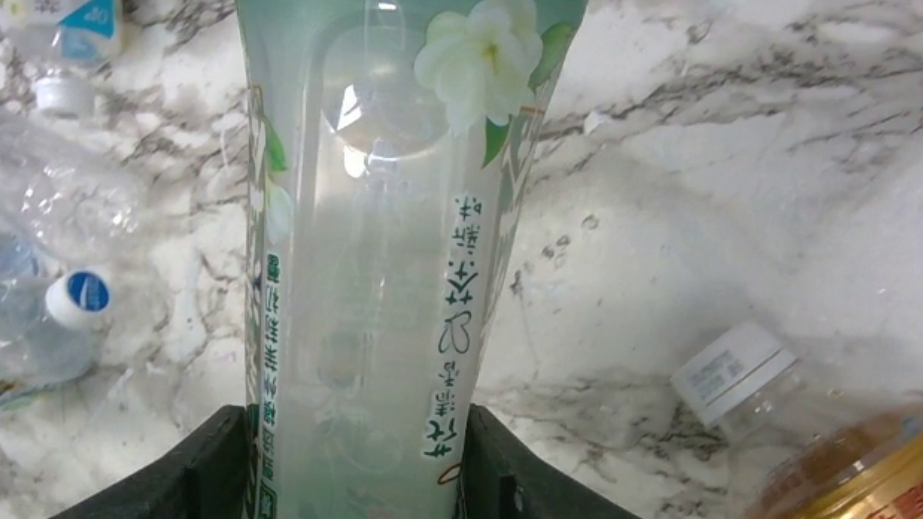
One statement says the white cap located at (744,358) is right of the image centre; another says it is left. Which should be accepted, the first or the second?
The first.
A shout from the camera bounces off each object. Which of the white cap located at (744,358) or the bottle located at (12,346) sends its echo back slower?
The bottle.
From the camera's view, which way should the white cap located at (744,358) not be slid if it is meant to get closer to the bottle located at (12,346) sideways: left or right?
Right.
